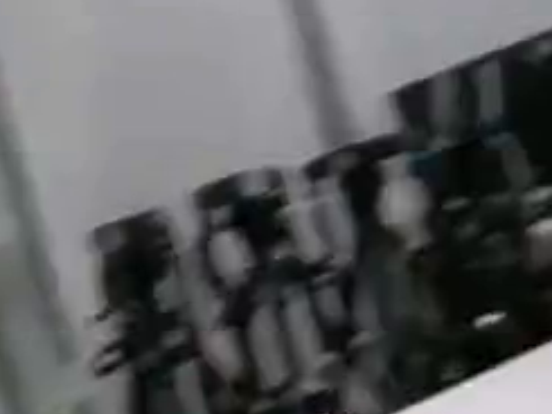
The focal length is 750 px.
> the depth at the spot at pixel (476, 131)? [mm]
1633mm
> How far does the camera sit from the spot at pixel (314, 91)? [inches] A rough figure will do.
81in
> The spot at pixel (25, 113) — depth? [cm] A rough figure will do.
160cm
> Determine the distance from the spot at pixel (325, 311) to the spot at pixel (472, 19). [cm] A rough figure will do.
125cm
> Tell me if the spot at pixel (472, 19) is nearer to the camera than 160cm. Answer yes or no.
no
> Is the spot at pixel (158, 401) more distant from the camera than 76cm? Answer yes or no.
yes
